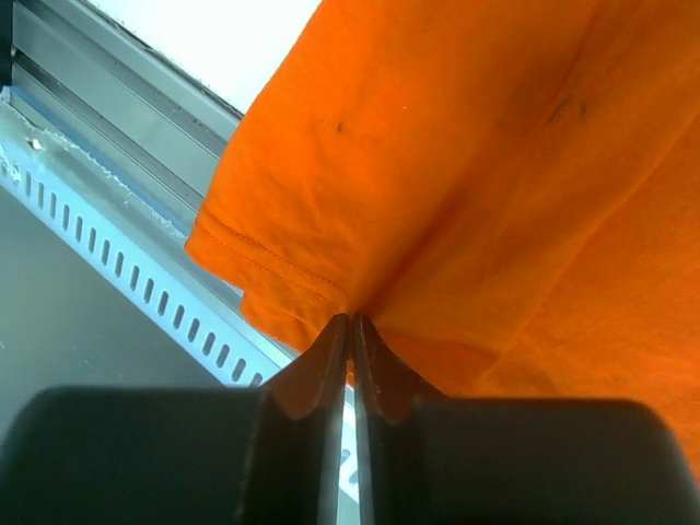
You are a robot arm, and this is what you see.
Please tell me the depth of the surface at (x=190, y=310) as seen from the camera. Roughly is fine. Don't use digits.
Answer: Nine inches
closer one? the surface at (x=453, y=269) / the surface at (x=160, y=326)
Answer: The surface at (x=453, y=269)
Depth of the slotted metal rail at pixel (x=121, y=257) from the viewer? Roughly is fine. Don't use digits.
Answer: Nine inches
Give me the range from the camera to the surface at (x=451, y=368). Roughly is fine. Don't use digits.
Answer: Six inches
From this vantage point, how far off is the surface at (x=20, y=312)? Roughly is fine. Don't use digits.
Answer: Twelve inches
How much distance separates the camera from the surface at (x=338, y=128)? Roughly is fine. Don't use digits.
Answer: Six inches
